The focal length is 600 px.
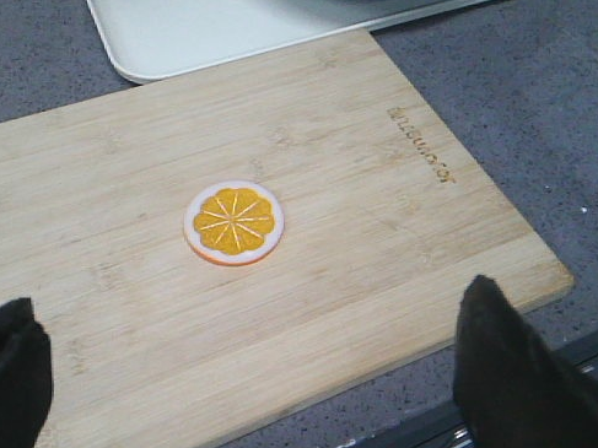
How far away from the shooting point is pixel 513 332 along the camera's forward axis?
0.299 ft

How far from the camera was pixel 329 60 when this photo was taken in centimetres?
42.8

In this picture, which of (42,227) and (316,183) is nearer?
(42,227)

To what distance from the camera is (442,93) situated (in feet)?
1.435

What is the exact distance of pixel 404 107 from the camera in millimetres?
404

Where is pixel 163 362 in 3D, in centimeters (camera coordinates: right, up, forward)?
(-6.6, -6.8, 29.3)

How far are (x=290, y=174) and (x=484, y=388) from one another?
27.7cm

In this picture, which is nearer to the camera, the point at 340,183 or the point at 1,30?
the point at 340,183

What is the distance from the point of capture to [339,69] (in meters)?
0.424

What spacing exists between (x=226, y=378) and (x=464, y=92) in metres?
0.272

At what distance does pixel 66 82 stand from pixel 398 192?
247 millimetres

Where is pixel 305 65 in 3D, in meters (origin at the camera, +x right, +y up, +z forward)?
(0.004, 0.112, 0.423)

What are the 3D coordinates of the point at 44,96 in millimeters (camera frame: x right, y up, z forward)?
(-178, 89, 414)

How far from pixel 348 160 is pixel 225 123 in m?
0.083

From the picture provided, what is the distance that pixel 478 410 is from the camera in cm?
9.7

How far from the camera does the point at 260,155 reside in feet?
1.224

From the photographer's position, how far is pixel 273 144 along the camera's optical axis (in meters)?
0.379

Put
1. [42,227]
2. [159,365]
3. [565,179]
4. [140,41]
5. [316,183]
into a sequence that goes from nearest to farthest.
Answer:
1. [159,365]
2. [42,227]
3. [316,183]
4. [565,179]
5. [140,41]

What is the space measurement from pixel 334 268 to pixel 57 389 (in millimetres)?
152

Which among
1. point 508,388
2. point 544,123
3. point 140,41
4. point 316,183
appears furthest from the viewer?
point 140,41

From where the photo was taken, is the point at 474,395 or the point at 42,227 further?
the point at 42,227

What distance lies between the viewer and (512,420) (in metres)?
0.088

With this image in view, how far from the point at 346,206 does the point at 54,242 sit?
0.546 ft
